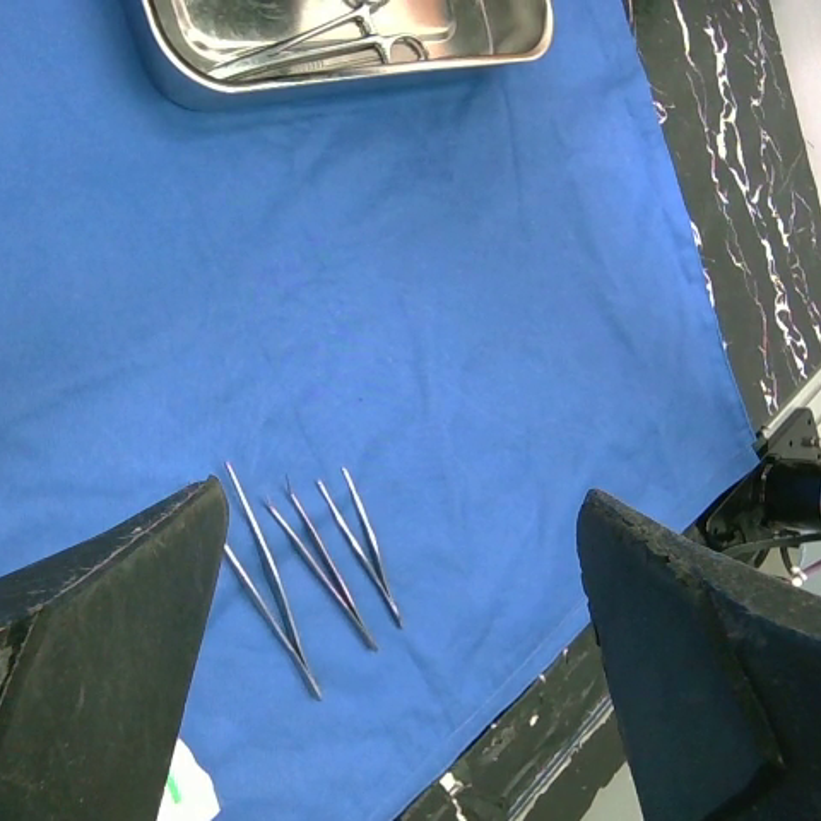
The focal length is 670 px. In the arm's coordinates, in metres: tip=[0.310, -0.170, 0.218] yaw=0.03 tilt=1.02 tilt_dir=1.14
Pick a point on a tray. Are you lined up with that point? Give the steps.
Tray: pixel (214, 52)
Spot straight below the gripper: (156, 454)
Gap right in the picture ~ 0.027 m
Gap up in the picture ~ 0.195 m
Picture right, in the arm's axes = (cos(yaw), sin(yaw)) = (cos(0.03), sin(0.03)) = (1.000, 0.030)
Picture up, in the arm's axes = (-sin(yaw), cos(yaw)) = (-0.030, 1.000)
Move = gap right * picture right + gap up * picture up = 0.027 * (1.000, 0.030) + 0.195 * (-0.030, 1.000) = (0.021, 0.196) m
Goal = tip + move = (0.310, -0.170) + (0.021, 0.196) = (0.331, 0.026) m
Distance to move = sqrt(0.021**2 + 0.196**2) = 0.197 m
Lined up (within 0.02 m)? 0.197 >= 0.02, so no
